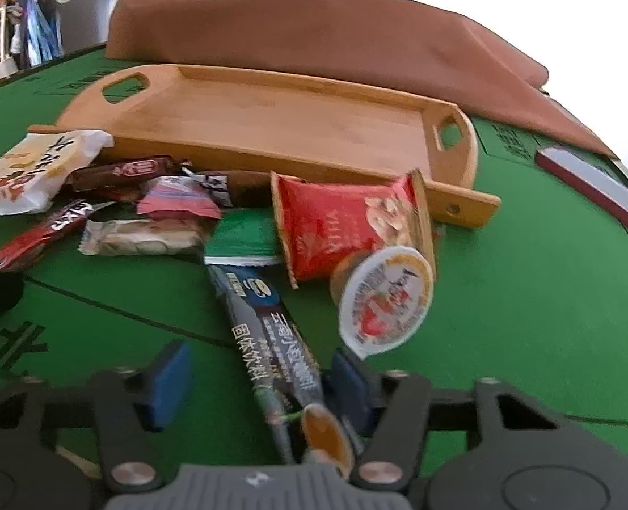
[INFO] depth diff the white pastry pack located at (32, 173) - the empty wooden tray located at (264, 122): -0.158 metres.
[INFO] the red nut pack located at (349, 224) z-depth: 0.206 metres.
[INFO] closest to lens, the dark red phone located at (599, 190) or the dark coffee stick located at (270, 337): The dark coffee stick.
